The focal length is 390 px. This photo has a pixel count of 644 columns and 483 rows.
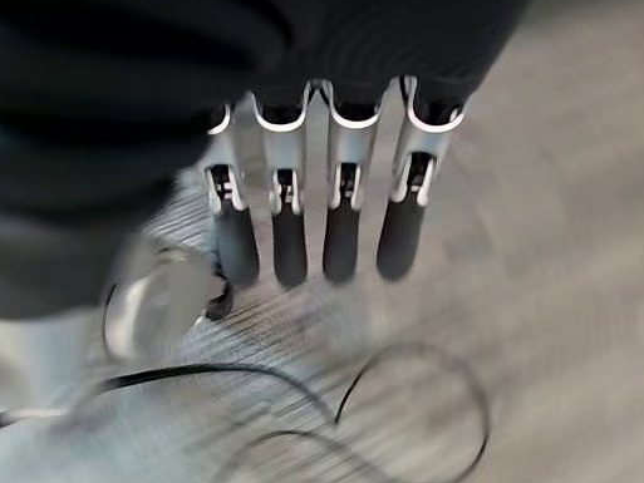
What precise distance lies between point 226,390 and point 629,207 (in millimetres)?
716

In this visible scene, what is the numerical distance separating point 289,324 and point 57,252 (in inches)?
19.86

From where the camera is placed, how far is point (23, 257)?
0.303 ft

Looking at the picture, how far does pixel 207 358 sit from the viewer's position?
0.558 meters

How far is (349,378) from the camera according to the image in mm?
591

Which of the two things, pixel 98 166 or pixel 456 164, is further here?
pixel 456 164

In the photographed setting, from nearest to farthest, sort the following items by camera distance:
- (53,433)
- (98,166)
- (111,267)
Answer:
(98,166) < (111,267) < (53,433)

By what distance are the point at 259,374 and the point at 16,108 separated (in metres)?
0.558

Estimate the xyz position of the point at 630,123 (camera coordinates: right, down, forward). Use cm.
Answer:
(51.7, -19.7, 72.0)

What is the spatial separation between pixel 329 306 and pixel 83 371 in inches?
17.97

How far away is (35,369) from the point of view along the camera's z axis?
14.2 cm

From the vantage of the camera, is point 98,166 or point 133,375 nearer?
point 98,166

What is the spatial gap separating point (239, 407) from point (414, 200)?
0.518 meters

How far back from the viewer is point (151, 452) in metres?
0.534

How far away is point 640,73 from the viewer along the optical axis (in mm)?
735

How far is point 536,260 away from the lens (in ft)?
2.176

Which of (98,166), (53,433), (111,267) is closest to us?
(98,166)

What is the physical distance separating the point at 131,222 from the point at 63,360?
9.0 cm

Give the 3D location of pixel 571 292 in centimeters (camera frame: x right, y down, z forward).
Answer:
(40.0, 8.4, 66.9)

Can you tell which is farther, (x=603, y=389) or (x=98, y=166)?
(x=603, y=389)

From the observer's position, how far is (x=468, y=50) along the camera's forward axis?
77 mm

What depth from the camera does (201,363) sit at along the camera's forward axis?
0.556 m

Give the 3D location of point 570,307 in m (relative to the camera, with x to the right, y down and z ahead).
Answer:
(0.397, 0.108, 0.666)
